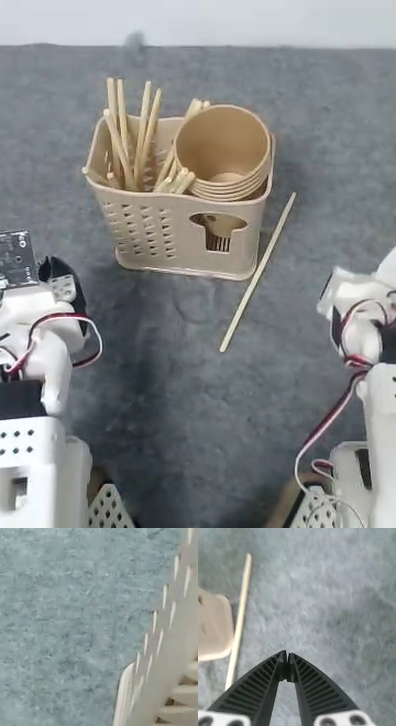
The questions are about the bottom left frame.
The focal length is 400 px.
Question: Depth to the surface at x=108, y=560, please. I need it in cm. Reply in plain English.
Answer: Measured from the camera, the surface at x=108, y=560 is 26.8 cm away.

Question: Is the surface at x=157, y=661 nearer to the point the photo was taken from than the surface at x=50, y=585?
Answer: Yep

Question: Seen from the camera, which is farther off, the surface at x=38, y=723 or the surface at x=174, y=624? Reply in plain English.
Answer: Measured from the camera, the farther of the surface at x=38, y=723 and the surface at x=174, y=624 is the surface at x=38, y=723.

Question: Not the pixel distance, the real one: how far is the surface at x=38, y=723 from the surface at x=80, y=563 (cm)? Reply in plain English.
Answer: Taking depth into account, the surface at x=38, y=723 and the surface at x=80, y=563 are 11.4 cm apart.

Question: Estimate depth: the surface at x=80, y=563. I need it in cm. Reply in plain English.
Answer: The distance from the camera to the surface at x=80, y=563 is 26.2 cm.

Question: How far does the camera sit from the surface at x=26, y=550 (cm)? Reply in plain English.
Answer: The distance between the lens and the surface at x=26, y=550 is 26.3 cm.

